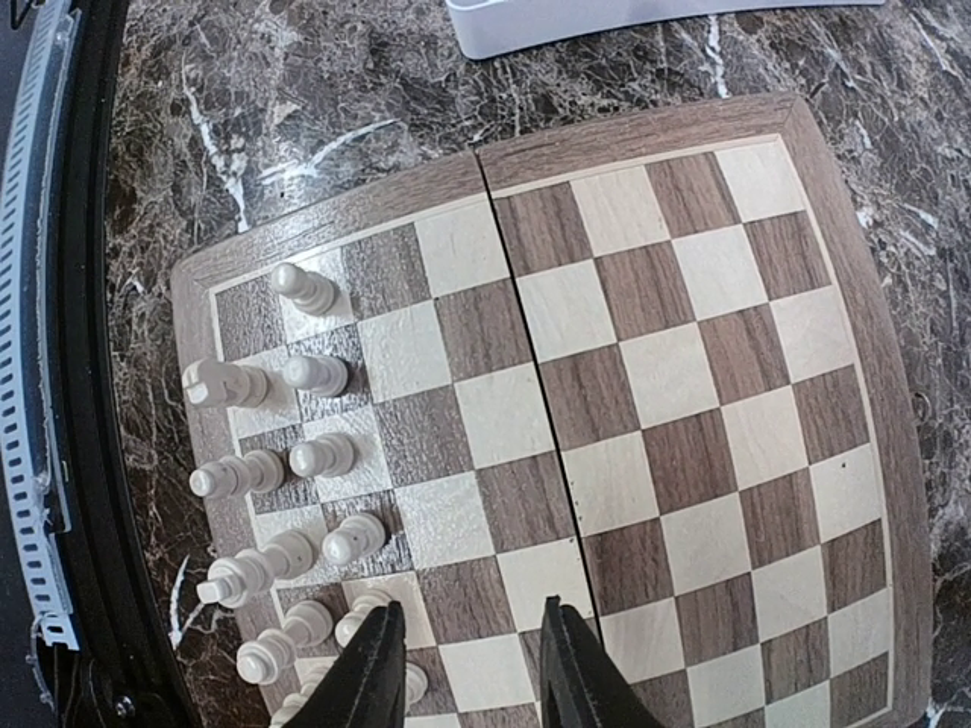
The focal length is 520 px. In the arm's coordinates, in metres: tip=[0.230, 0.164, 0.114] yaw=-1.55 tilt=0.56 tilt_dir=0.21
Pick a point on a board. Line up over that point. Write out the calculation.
Board: pixel (625, 402)
Where the gripper would land: (501, 540)
Error right in the image ~ 0.042 m
Error up in the image ~ 0.047 m
Image right, in the arm's axes = (cos(yaw), sin(yaw)) = (cos(-1.55), sin(-1.55)) = (0.021, -1.000)
Image up, in the arm's axes = (-sin(yaw), cos(yaw)) = (1.000, 0.021)
Move = error right * image right + error up * image up = 0.042 * (0.021, -1.000) + 0.047 * (1.000, 0.021) = (0.048, -0.041) m
Target = tip + move = (0.230, 0.164) + (0.048, -0.041) = (0.278, 0.123) m
Distance to move = sqrt(0.048**2 + (-0.041)**2) = 0.063 m
Lined up already (within 0.02 m)? 0.063 >= 0.02, so no
